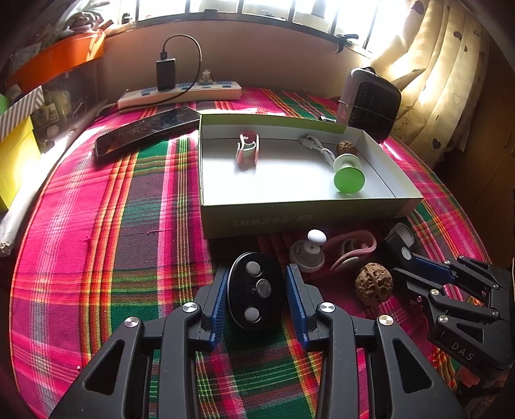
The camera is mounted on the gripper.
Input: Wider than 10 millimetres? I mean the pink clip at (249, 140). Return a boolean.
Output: true
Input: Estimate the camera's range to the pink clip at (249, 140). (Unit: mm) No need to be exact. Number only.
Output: 209
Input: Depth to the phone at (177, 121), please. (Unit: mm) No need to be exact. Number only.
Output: 236
